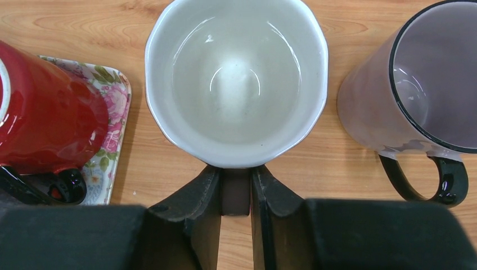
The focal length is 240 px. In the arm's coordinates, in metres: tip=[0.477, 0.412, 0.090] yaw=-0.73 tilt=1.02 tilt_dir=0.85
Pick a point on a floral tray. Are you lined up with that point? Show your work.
Floral tray: at (106, 78)
Going straight down, the gripper lands at: (226, 162)
Error right in the image ≈ -0.111 m
Error up in the image ≈ 0.078 m
Image right, in the arm's axes = (cos(yaw), sin(yaw)) = (cos(-0.73), sin(-0.73)) = (0.745, -0.667)
Image up, in the arm's axes = (-sin(yaw), cos(yaw)) = (0.667, 0.745)
Move = error right * image right + error up * image up = -0.111 * (0.745, -0.667) + 0.078 * (0.667, 0.745) = (-0.031, 0.132) m
Goal = tip + move = (0.477, 0.412) + (-0.031, 0.132) = (0.446, 0.544) m
Distance to move = sqrt((-0.031)^2 + 0.132^2) = 0.136 m
Lined up (within 0.02 m)? 0.136 >= 0.02, so no
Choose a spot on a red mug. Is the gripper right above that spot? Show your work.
Red mug: at (53, 109)
Going straight down, the gripper lands at: (226, 162)
Error right in the image ≈ -0.110 m
Error up in the image ≈ 0.034 m
Image right, in the arm's axes = (cos(yaw), sin(yaw)) = (cos(-0.73), sin(-0.73)) = (0.745, -0.667)
Image up, in the arm's axes = (-sin(yaw), cos(yaw)) = (0.667, 0.745)
Move = error right * image right + error up * image up = -0.110 * (0.745, -0.667) + 0.034 * (0.667, 0.745) = (-0.059, 0.099) m
Goal = tip + move = (0.477, 0.412) + (-0.059, 0.099) = (0.418, 0.511) m
Distance to move = sqrt((-0.059)^2 + 0.099^2) = 0.115 m
Lined up (within 0.02 m)? 0.115 >= 0.02, so no
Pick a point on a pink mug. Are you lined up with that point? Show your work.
Pink mug: at (408, 92)
Going straight down, the gripper lands at: (226, 162)
Error right in the image ≈ 0.157 m
Error up in the image ≈ 0.063 m
Image right, in the arm's axes = (cos(yaw), sin(yaw)) = (cos(-0.73), sin(-0.73)) = (0.745, -0.667)
Image up, in the arm's axes = (-sin(yaw), cos(yaw)) = (0.667, 0.745)
Move = error right * image right + error up * image up = 0.157 * (0.745, -0.667) + 0.063 * (0.667, 0.745) = (0.159, -0.058) m
Goal = tip + move = (0.477, 0.412) + (0.159, -0.058) = (0.636, 0.354) m
Distance to move = sqrt(0.159^2 + (-0.058)^2) = 0.169 m
Lined up (within 0.02 m)? 0.169 >= 0.02, so no
